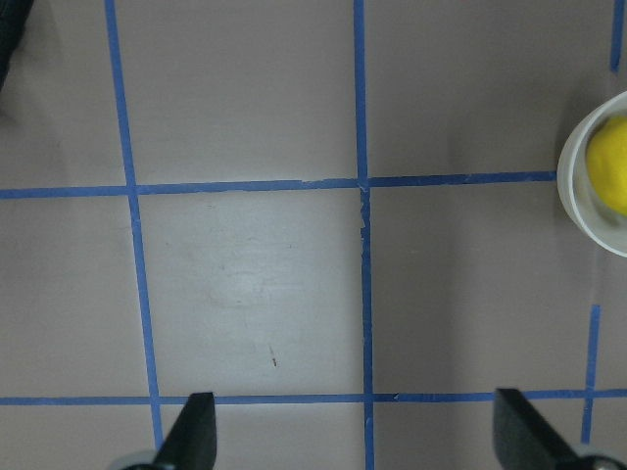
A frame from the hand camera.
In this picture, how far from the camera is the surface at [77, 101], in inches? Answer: 18.0 in.
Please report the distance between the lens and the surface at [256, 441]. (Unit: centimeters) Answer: 52.2 cm.
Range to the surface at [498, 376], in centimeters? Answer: 49.7 cm.
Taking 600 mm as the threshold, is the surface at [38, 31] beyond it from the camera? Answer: No.
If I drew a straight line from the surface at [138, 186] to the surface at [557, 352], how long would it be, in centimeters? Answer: 47.9 cm.
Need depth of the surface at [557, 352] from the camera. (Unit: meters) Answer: 0.490 m.
